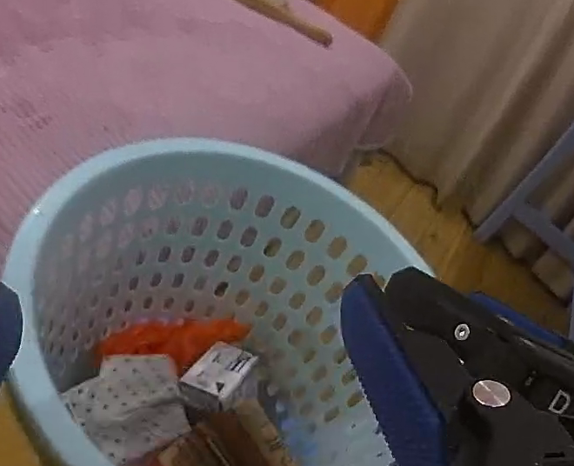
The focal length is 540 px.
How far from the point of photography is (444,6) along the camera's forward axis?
153.3cm

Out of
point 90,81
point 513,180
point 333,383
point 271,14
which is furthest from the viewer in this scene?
point 513,180

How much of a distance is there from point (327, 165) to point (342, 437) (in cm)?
71.5

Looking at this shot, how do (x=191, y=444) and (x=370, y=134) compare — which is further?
(x=370, y=134)

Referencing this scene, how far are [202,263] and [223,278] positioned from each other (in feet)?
0.080

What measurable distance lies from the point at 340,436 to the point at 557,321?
5.259 feet

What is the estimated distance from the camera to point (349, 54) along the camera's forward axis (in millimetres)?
1046

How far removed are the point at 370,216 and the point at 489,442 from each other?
30.6cm

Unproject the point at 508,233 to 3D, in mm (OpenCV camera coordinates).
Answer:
(786, 24, 1787)

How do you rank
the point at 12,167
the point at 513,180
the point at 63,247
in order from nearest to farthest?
the point at 63,247 < the point at 12,167 < the point at 513,180

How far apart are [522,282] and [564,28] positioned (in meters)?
0.836

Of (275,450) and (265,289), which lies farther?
(265,289)

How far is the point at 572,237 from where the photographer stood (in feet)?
5.514

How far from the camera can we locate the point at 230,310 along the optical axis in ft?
1.471

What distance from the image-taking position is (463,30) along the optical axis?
5.060 ft

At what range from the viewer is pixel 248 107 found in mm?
741

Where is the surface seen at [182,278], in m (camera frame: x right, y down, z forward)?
(-0.083, 0.037, 0.423)

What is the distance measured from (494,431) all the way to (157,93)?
26.10 inches

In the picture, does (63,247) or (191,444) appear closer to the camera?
(63,247)

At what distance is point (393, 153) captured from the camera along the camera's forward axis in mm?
1883

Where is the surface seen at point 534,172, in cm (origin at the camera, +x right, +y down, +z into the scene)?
(81.9, -16.7, 162.3)

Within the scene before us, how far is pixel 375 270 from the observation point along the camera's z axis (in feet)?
1.252

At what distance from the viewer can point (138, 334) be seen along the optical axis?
16.81 inches
